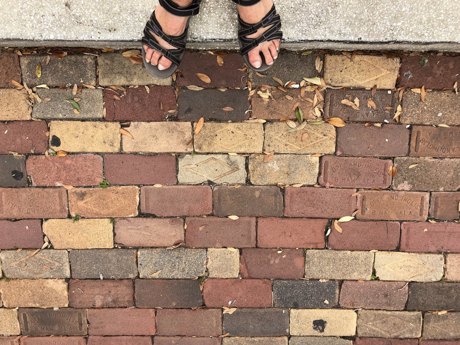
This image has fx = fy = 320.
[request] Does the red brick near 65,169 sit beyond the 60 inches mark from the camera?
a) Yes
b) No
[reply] b)
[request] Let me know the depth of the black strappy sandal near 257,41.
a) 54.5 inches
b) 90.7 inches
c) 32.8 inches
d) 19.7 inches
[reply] c)
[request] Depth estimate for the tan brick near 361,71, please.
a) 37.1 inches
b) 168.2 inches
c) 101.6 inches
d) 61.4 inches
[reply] a)
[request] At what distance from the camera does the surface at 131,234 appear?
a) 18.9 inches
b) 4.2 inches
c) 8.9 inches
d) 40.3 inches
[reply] d)
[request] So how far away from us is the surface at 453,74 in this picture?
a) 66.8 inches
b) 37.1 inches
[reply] b)
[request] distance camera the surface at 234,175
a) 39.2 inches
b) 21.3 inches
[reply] a)
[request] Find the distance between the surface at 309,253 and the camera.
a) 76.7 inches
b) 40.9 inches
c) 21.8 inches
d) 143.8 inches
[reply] b)
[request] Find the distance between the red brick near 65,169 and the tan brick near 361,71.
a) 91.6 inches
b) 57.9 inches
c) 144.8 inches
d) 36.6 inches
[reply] d)
